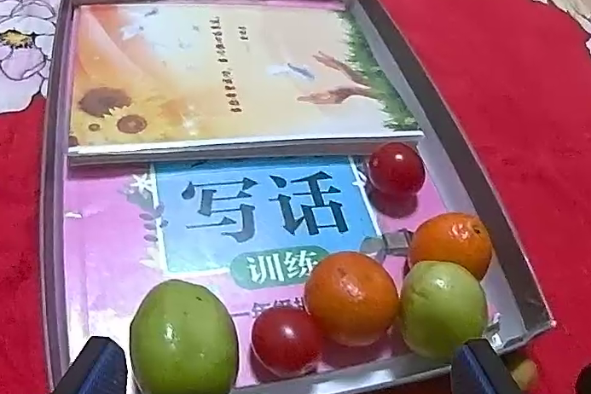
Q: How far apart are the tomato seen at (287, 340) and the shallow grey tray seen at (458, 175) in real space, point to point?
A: Somewhere around 6.1 inches.
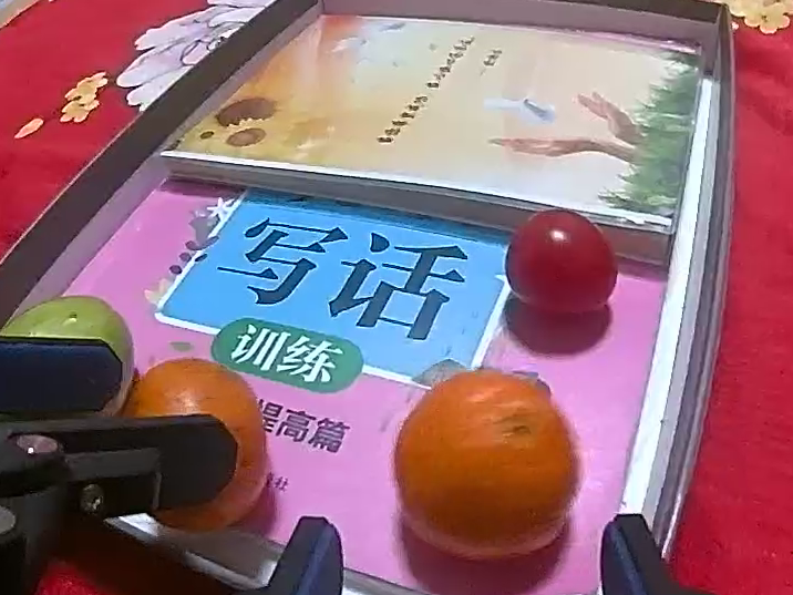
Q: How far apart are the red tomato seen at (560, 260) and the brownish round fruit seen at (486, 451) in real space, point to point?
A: Somewhere around 2.8 inches.
